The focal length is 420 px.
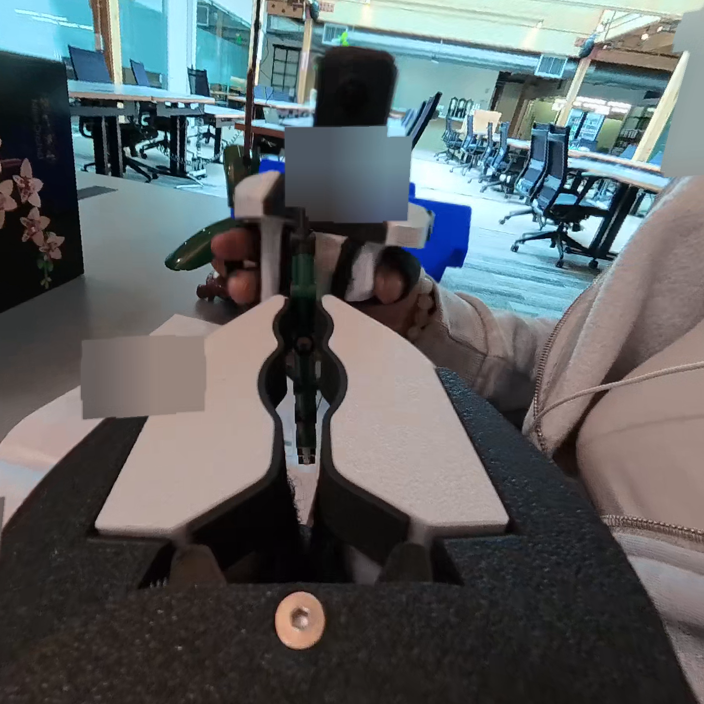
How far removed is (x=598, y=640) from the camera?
57 millimetres

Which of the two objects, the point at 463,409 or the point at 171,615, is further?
the point at 463,409

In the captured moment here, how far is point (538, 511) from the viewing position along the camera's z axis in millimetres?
71

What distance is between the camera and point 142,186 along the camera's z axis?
0.766 metres

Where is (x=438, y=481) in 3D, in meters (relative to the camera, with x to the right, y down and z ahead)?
(0.014, 0.021, 0.074)

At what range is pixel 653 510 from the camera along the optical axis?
21.1cm

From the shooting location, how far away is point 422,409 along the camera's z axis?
0.088m

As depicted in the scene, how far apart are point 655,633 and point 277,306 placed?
0.309 feet

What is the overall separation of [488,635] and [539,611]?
10 mm

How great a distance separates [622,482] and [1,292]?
1.439 ft

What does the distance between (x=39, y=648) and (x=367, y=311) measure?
0.679 feet

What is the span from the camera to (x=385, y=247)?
18.5 cm

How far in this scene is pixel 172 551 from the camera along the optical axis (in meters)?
0.061

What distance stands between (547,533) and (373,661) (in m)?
0.033

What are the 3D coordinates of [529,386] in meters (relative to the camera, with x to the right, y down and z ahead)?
(0.134, 0.024, 0.349)

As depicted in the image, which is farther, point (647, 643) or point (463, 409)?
point (463, 409)

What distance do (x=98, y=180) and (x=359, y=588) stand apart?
3.024 ft

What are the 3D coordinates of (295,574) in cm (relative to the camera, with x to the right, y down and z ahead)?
(-2.6, 9.7, 18.9)

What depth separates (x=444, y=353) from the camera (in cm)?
32.8

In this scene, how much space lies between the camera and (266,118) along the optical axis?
6.361 feet
